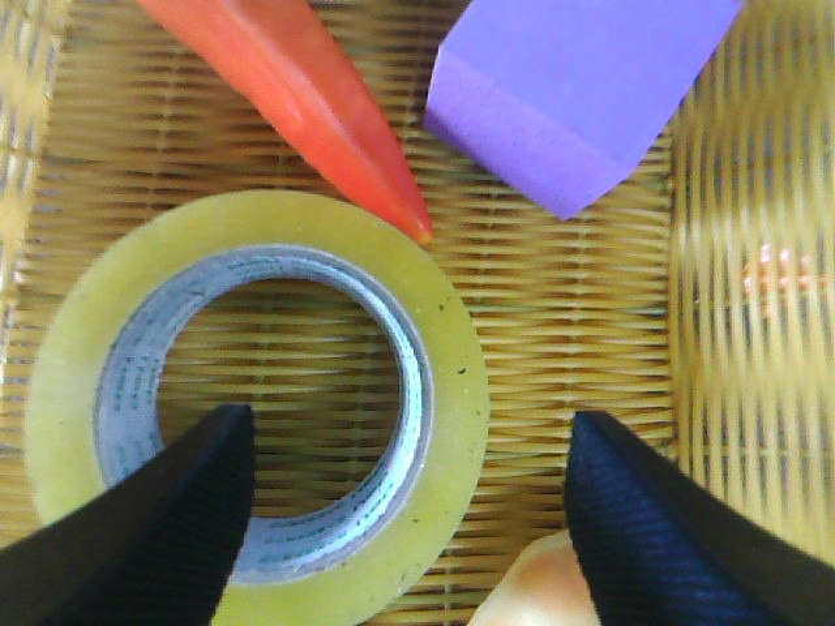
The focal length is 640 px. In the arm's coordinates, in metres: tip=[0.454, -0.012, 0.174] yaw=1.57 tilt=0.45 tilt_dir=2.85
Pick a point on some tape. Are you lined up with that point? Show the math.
Tape: at (329, 566)
Where the gripper would land: (398, 432)
Gap right in the image ≈ -0.019 m
Gap up in the image ≈ -0.030 m
Image right, in the arm's axes = (cos(yaw), sin(yaw)) = (cos(1.57), sin(1.57)) = (0.001, 1.000)
Image up, in the arm's axes = (-sin(yaw), cos(yaw)) = (-1.000, 0.001)
Move = gap right × image right + gap up × image up = -0.019 × (0.001, 1.000) + (-0.030) × (-1.000, 0.001) = (0.030, -0.019) m
Target = tip + move = (0.454, -0.012) + (0.030, -0.019) = (0.484, -0.031) m
Length of the move = √(0.030² + (-0.019)²) = 0.036 m
Lined up (within 0.02 m)? 0.036 ≥ 0.02, so no
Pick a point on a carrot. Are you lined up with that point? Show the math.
Carrot: at (270, 48)
Where the gripper would land: (398, 432)
Gap right in the image ≈ -0.034 m
Gap up in the image ≈ 0.107 m
Image right, in the arm's axes = (cos(yaw), sin(yaw)) = (cos(1.57), sin(1.57)) = (0.001, 1.000)
Image up, in the arm's axes = (-sin(yaw), cos(yaw)) = (-1.000, 0.001)
Move = gap right × image right + gap up × image up = -0.034 × (0.001, 1.000) + 0.107 × (-1.000, 0.001) = (-0.107, -0.034) m
Target = tip + move = (0.454, -0.012) + (-0.107, -0.034) = (0.347, -0.046) m
Length of the move = √((-0.107)² + (-0.034)²) = 0.112 m
Lined up (within 0.02 m)? 0.112 ≥ 0.02, so no
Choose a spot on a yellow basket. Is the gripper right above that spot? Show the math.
Yellow basket: at (671, 309)
Where the gripper would land: (398, 432)
Gap right in the image ≈ 0.100 m
Gap up in the image ≈ 0.034 m
Image right, in the arm's axes = (cos(yaw), sin(yaw)) = (cos(1.57), sin(1.57)) = (0.001, 1.000)
Image up, in the arm's axes = (-sin(yaw), cos(yaw)) = (-1.000, 0.001)
Move = gap right × image right + gap up × image up = 0.100 × (0.001, 1.000) + 0.034 × (-1.000, 0.001) = (-0.034, 0.100) m
Target = tip + move = (0.454, -0.012) + (-0.034, 0.100) = (0.420, 0.088) m
Length of the move = √((-0.034)² + 0.100²) = 0.106 m
Lined up (within 0.02 m)? 0.106 ≥ 0.02, so no
